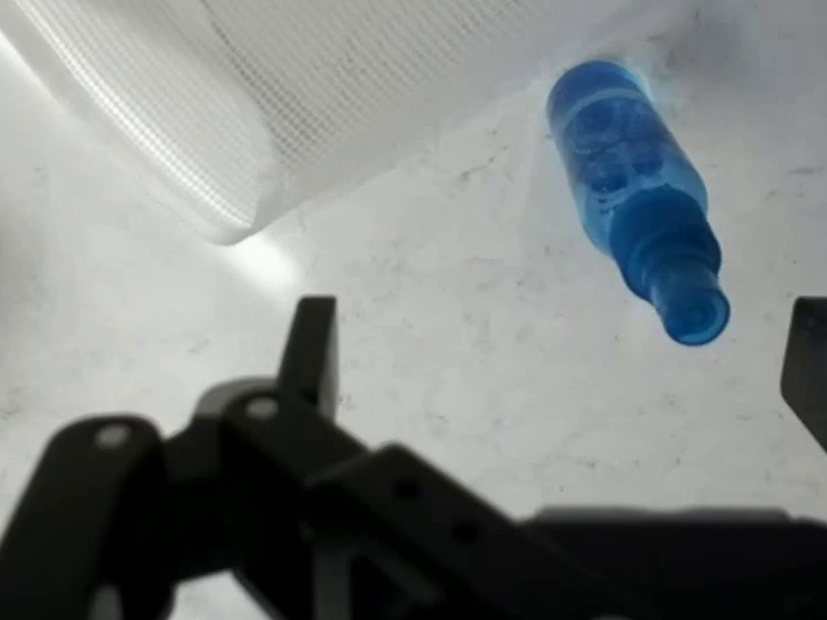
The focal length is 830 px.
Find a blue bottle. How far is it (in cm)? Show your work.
Position in the image: (636, 184)
Opposite edges: (589, 238), (695, 170)
Apparent span = sqrt((695 - 589)**2 + (238 - 170)**2) = 126 px
Real span ~ 3.1 cm
Depth = focal length * real span / apparent span = 830 * 3.1 / 126 = 20.4 cm
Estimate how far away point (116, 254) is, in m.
0.313
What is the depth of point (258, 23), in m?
0.269
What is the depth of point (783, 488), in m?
0.362
